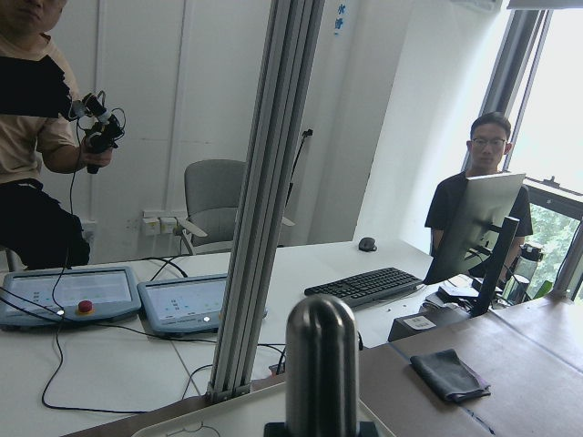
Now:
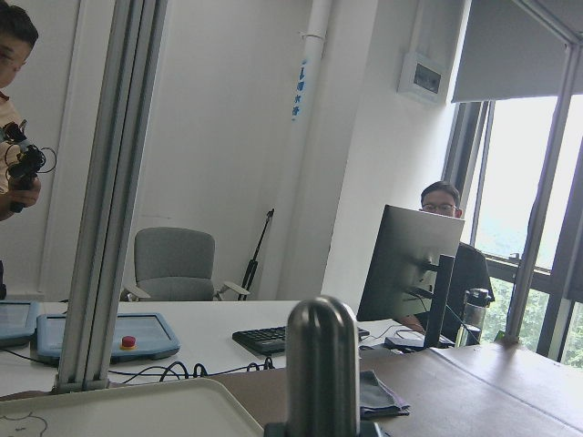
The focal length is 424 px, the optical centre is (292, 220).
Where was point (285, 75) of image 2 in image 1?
hidden
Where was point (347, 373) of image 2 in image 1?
on the gripper
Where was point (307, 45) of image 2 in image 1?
hidden
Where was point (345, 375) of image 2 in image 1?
on the gripper
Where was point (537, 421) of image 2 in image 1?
out of view
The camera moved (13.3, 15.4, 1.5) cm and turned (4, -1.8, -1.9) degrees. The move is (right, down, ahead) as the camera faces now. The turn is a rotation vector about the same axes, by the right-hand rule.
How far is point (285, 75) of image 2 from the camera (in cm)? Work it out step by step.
Same point in image 1: hidden, so can't triangulate
Depth by eye ≈ 293.8 cm
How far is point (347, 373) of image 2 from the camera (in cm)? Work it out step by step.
Same point in image 1: it moves with the camera, so can't triangulate
Depth by eye ≈ 11.1 cm
